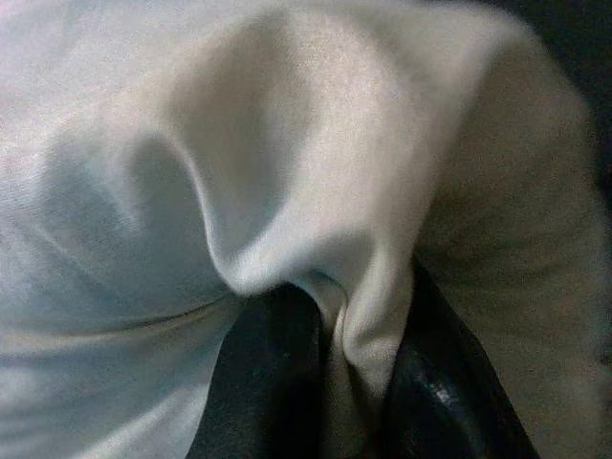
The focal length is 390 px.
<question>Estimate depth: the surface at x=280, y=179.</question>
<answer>6.1 cm</answer>
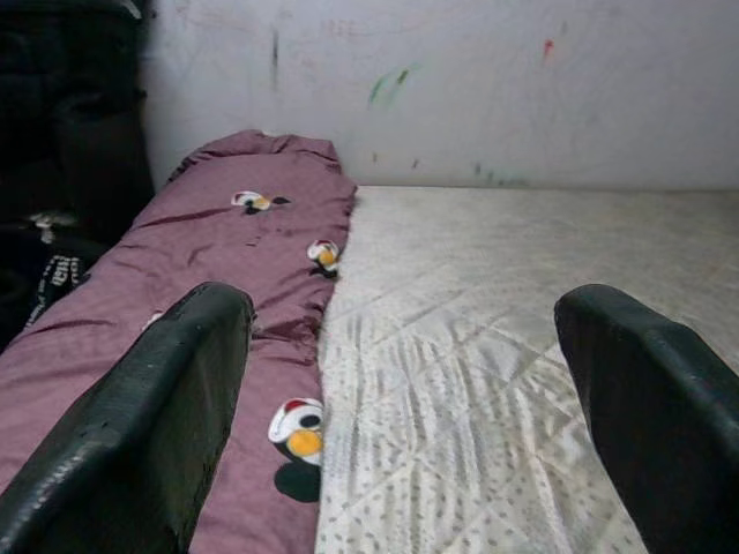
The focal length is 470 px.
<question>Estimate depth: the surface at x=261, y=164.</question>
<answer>123.1 cm</answer>
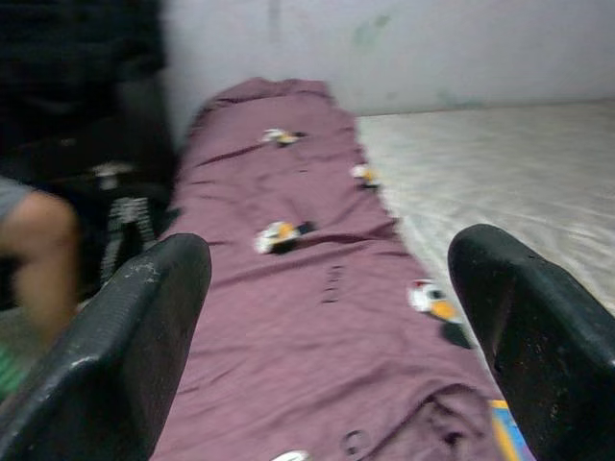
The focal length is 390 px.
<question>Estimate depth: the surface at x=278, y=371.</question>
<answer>48.4 cm</answer>
